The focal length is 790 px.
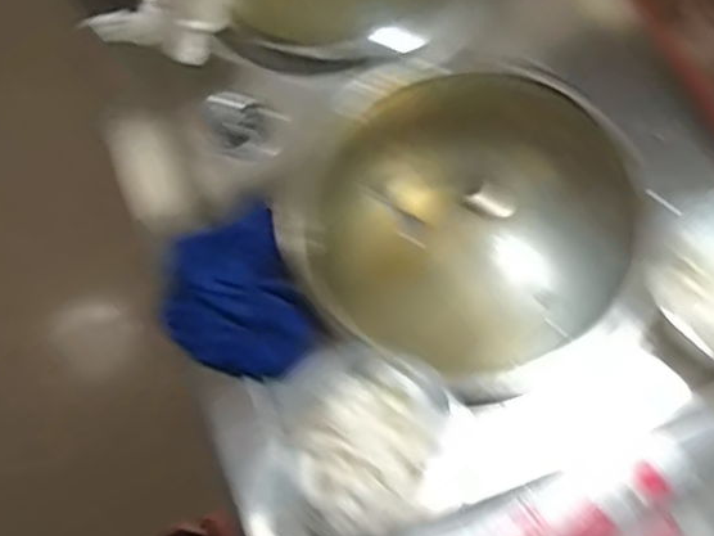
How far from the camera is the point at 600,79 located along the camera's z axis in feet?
3.217

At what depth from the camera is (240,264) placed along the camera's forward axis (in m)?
0.697

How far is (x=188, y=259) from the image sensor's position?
0.701 metres

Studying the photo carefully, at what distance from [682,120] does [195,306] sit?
62.3 cm

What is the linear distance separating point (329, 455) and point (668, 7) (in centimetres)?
51.5

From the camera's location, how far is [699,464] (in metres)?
0.652

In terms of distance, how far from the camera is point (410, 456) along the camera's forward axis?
59.5cm

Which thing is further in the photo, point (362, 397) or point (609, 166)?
point (609, 166)

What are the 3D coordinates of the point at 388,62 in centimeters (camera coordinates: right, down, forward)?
(3.1, -19.9, 76.0)

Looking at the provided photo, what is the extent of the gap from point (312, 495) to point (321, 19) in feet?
1.707

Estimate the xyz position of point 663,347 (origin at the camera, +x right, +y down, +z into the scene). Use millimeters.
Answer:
(263, 68, 679)

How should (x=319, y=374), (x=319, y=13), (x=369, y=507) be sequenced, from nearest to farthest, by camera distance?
1. (x=369, y=507)
2. (x=319, y=374)
3. (x=319, y=13)

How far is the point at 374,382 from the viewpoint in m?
0.610

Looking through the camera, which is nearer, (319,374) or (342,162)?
(319,374)

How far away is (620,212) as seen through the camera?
0.736 meters

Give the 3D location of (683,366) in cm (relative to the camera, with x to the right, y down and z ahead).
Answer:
(27.5, 8.3, 66.7)

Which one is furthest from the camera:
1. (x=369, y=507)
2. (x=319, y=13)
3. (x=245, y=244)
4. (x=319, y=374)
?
(x=319, y=13)

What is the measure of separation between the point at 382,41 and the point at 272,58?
0.378ft

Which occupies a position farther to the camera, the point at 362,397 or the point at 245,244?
the point at 245,244

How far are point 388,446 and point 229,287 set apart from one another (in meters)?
0.193

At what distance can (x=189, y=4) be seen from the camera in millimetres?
441

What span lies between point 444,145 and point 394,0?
21.0 cm

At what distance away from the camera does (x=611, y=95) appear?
3.222 feet
